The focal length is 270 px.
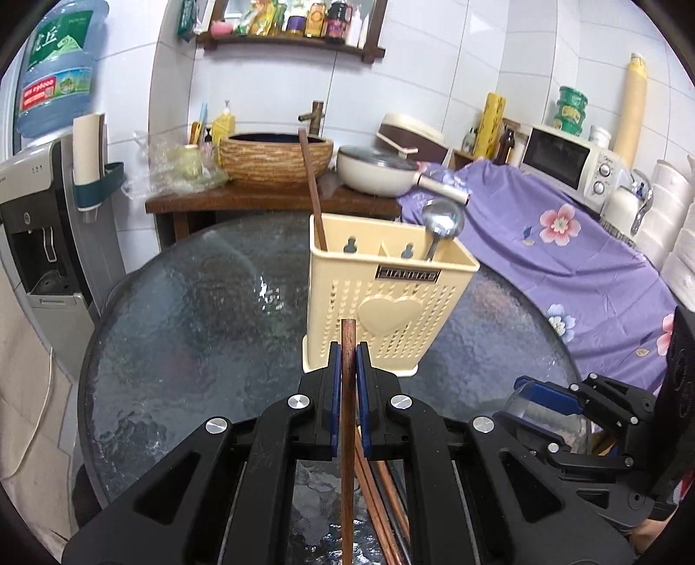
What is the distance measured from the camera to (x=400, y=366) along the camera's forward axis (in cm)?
28.4

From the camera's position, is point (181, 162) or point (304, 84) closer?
point (181, 162)

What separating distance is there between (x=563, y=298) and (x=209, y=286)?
2.890 feet

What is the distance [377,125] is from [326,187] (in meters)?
0.510

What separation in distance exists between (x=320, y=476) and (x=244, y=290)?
27.1cm

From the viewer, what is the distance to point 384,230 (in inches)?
9.88

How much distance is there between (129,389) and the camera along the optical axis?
19.9cm

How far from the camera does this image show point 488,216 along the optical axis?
2.594 feet

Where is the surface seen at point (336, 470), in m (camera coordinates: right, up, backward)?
(-0.009, -0.167, -0.193)

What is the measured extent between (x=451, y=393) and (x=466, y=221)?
26.86 inches

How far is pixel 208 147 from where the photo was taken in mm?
783

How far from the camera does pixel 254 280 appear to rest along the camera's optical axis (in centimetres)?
39.2

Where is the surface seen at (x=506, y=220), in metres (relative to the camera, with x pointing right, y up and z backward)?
(0.567, 0.215, -0.815)

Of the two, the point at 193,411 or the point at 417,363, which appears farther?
the point at 417,363

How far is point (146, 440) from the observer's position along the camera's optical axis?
6.49 inches

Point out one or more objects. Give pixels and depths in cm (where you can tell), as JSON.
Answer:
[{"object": "bench", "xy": [195, 304], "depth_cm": 32.5}, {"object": "chopstick", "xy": [347, 417]}, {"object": "caddy", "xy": [386, 300], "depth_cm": 21.2}]

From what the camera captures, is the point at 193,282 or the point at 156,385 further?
the point at 193,282

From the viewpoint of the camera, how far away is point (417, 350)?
0.884 ft
